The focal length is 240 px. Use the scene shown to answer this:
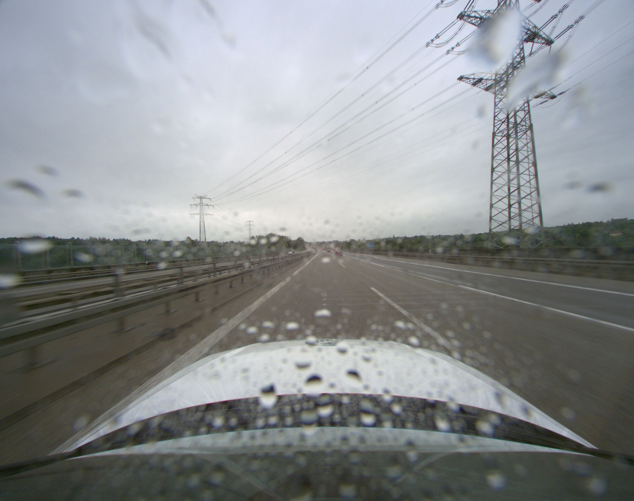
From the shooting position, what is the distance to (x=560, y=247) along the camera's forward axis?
1539 cm

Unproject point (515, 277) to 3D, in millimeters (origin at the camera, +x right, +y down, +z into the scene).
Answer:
(9992, 1419, 12194)

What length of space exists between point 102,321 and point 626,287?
49.8 feet

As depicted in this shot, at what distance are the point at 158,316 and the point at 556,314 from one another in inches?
356

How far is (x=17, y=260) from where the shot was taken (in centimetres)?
1965

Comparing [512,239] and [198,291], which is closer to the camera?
[198,291]

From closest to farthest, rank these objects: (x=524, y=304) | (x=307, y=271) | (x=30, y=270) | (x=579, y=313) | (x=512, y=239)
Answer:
(x=579, y=313)
(x=524, y=304)
(x=307, y=271)
(x=30, y=270)
(x=512, y=239)

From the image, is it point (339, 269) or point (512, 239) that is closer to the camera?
point (339, 269)

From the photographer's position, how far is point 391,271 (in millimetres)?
16354

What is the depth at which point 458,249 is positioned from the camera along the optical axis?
88.5ft

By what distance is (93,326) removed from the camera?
348 centimetres

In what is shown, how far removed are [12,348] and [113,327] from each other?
2.08 m

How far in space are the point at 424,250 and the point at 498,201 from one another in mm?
26506

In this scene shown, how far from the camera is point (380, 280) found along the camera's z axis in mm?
11774

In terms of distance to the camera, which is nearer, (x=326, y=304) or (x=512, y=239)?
(x=326, y=304)

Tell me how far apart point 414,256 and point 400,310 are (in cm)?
3548

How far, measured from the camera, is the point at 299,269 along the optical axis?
19584mm

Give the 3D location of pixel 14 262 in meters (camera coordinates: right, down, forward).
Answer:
(-25.22, 1.06, 19.47)

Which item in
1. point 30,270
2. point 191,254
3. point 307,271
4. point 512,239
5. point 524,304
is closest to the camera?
point 524,304

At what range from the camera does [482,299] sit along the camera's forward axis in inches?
277

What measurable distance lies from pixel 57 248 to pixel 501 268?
127 feet

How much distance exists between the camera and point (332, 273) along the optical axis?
15.7 metres

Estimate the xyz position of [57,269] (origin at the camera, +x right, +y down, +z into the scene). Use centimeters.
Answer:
(-2509, 191, 2252)
